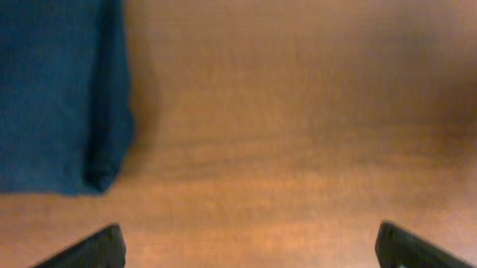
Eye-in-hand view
> Relative to my gripper, is the dark garment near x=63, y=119 on the left or the right?
left
> What's the camera depth reading for the dark garment? Use cm. Roughly is fine. Just the number.
22
